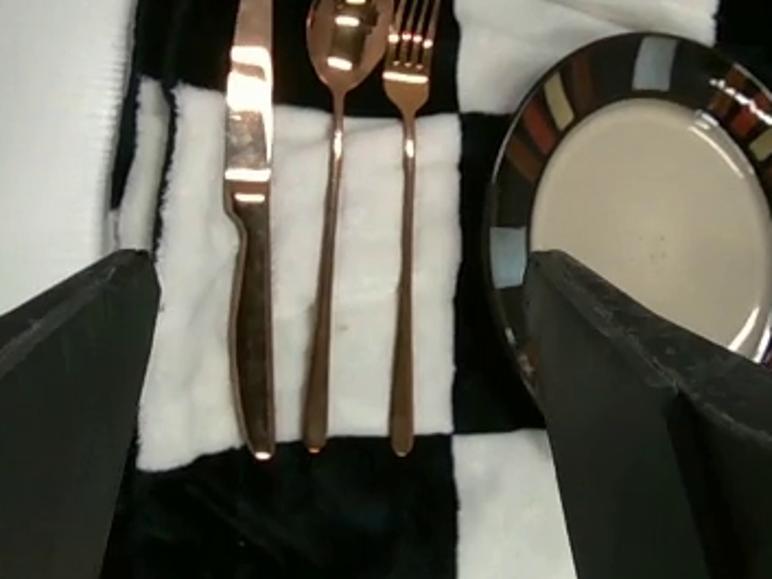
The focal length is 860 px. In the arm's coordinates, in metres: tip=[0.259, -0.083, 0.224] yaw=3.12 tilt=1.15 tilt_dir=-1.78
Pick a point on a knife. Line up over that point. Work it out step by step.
Knife: pixel (248, 79)
Going straight down, the gripper lands at: (145, 322)
Offset right in the picture ≈ 0.036 m
Offset up in the picture ≈ 0.103 m
Picture right, in the arm's axes = (cos(yaw), sin(yaw)) = (cos(3.12), sin(3.12)) = (-1.000, 0.022)
Picture up, in the arm's axes = (-sin(yaw), cos(yaw)) = (-0.022, -1.000)
Move = offset right × picture right + offset up × picture up = 0.036 × (-1.000, 0.022) + 0.103 × (-0.022, -1.000) = (-0.038, -0.102) m
Target = tip + move = (0.259, -0.083) + (-0.038, -0.102) = (0.221, -0.185) m
Distance to move = √((-0.038)² + (-0.102)²) = 0.109 m
Already lined up (within 0.02 m)? 0.109 ≥ 0.02, so no
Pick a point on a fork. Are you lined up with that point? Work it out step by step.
Fork: pixel (418, 9)
Going straight down, the gripper lands at: (145, 322)
Offset right in the picture ≈ 0.116 m
Offset up in the picture ≈ 0.147 m
Picture right, in the arm's axes = (cos(yaw), sin(yaw)) = (cos(3.12), sin(3.12)) = (-1.000, 0.022)
Picture up, in the arm's axes = (-sin(yaw), cos(yaw)) = (-0.022, -1.000)
Move = offset right × picture right + offset up × picture up = 0.116 × (-1.000, 0.022) + 0.147 × (-0.022, -1.000) = (-0.119, -0.144) m
Target = tip + move = (0.259, -0.083) + (-0.119, -0.144) = (0.140, -0.227) m
Distance to move = √((-0.119)² + (-0.144)²) = 0.187 m
Lined up (within 0.02 m)? 0.187 ≥ 0.02, so no
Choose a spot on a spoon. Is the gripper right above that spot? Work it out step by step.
Spoon: pixel (351, 14)
Going straight down, the gripper lands at: (145, 322)
Offset right in the picture ≈ 0.076 m
Offset up in the picture ≈ 0.133 m
Picture right, in the arm's axes = (cos(yaw), sin(yaw)) = (cos(3.12), sin(3.12)) = (-1.000, 0.022)
Picture up, in the arm's axes = (-sin(yaw), cos(yaw)) = (-0.022, -1.000)
Move = offset right × picture right + offset up × picture up = 0.076 × (-1.000, 0.022) + 0.133 × (-0.022, -1.000) = (-0.079, -0.131) m
Target = tip + move = (0.259, -0.083) + (-0.079, -0.131) = (0.180, -0.214) m
Distance to move = √((-0.079)² + (-0.131)²) = 0.153 m
Lined up (within 0.02 m)? 0.153 ≥ 0.02, so no
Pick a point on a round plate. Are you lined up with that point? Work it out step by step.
Round plate: pixel (652, 162)
Going straight down, the gripper lands at: (145, 322)
Offset right in the picture ≈ 0.252 m
Offset up in the picture ≈ 0.086 m
Picture right, in the arm's axes = (cos(yaw), sin(yaw)) = (cos(3.12), sin(3.12)) = (-1.000, 0.022)
Picture up, in the arm's axes = (-sin(yaw), cos(yaw)) = (-0.022, -1.000)
Move = offset right × picture right + offset up × picture up = 0.252 × (-1.000, 0.022) + 0.086 × (-0.022, -1.000) = (-0.254, -0.080) m
Target = tip + move = (0.259, -0.083) + (-0.254, -0.080) = (0.005, -0.163) m
Distance to move = √((-0.254)² + (-0.080)²) = 0.266 m
Lined up (within 0.02 m)? 0.266 ≥ 0.02, so no
